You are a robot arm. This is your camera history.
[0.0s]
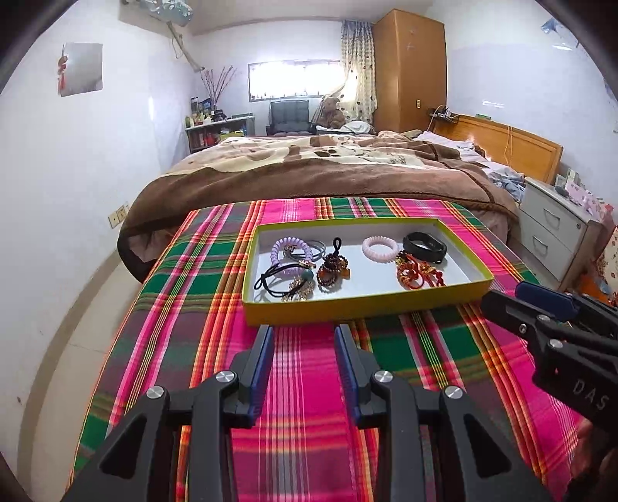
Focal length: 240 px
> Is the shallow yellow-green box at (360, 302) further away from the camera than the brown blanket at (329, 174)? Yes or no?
No
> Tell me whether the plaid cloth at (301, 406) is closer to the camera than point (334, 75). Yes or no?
Yes
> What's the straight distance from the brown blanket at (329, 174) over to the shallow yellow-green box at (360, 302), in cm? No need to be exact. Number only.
70
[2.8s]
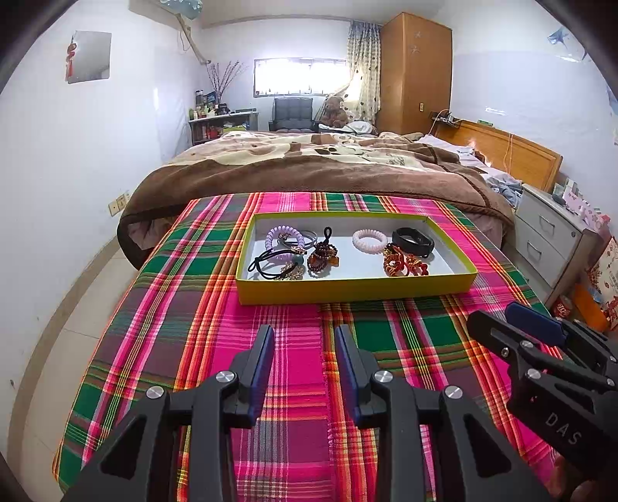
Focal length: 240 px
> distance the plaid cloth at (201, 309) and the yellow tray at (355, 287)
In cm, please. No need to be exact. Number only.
16
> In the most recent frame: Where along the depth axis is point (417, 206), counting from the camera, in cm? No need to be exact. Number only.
46
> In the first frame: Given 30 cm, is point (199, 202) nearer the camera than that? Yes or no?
No
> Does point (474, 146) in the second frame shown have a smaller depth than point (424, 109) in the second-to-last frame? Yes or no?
Yes
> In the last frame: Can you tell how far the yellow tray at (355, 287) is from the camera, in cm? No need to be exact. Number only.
23
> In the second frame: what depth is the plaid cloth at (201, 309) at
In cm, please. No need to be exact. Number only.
23
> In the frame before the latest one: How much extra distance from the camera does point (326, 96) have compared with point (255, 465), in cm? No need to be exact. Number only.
212
